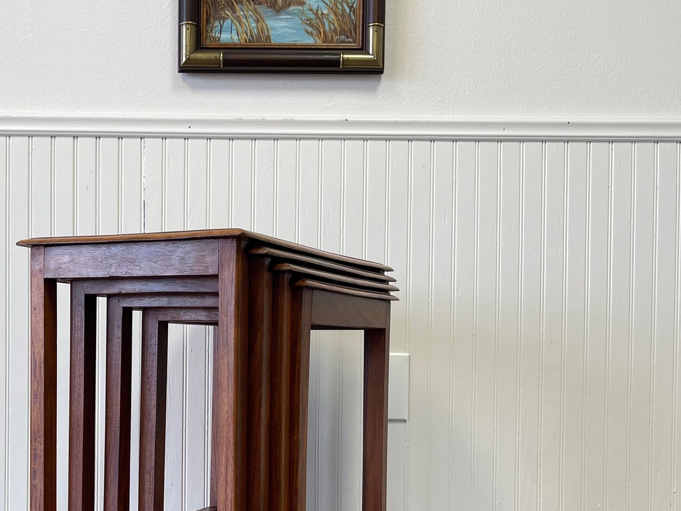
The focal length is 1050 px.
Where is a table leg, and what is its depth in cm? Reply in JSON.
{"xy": [231, 468], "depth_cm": 125.8}
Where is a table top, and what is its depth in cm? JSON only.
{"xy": [208, 234], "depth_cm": 124.9}
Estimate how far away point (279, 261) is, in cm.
130.1
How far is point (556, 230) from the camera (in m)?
1.829
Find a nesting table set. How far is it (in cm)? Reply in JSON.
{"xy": [244, 443], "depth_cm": 129.1}
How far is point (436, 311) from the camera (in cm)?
183.2
